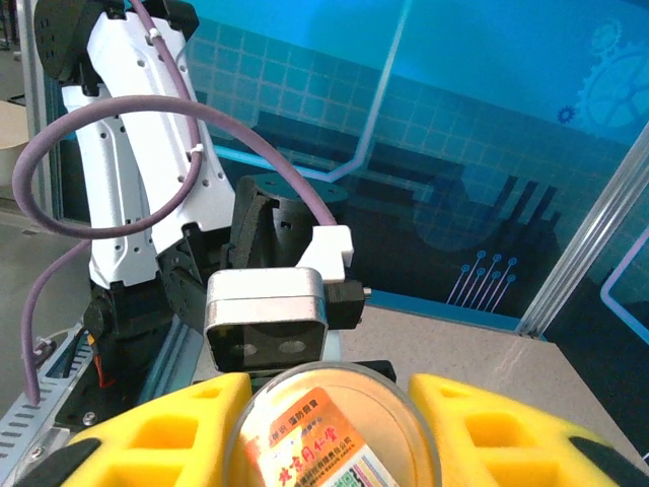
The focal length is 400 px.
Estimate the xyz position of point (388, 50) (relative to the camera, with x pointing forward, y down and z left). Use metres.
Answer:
(0.624, -0.312, -0.099)

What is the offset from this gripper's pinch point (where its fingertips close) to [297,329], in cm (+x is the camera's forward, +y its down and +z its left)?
(4.4, -0.6, 1.1)

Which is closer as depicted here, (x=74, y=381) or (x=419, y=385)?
(x=419, y=385)

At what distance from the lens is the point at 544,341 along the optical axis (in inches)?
33.05

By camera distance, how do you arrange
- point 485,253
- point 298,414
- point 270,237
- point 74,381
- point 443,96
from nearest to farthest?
1. point 298,414
2. point 270,237
3. point 74,381
4. point 443,96
5. point 485,253

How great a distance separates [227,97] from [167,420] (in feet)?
2.14

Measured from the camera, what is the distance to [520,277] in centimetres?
85.6

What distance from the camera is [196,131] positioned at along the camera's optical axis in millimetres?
303

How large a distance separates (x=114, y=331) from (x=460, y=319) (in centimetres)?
68.9

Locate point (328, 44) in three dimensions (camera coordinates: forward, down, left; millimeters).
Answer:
(616, -317, -3)

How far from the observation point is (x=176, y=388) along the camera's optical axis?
501mm

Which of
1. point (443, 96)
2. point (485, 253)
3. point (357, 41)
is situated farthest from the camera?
point (485, 253)

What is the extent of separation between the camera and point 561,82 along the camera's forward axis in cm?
66.0

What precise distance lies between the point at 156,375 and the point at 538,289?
78.5 centimetres

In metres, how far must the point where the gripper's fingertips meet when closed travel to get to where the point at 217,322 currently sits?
0.05

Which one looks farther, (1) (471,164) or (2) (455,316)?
(2) (455,316)

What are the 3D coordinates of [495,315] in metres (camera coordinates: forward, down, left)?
(0.902, 0.154, -0.386)

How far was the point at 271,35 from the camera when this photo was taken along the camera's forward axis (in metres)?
0.61

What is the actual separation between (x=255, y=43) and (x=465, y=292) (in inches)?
25.30

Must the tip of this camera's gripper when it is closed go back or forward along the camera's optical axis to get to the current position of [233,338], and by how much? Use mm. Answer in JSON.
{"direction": "forward", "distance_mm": 45}

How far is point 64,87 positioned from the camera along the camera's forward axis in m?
0.35

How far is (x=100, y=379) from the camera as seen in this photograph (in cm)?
45.6

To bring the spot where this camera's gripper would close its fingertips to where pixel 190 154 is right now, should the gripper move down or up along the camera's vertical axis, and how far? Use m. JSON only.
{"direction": "up", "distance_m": 0.105}

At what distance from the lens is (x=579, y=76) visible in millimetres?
656

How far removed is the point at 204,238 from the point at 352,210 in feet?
1.62

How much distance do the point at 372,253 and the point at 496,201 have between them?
0.26 metres
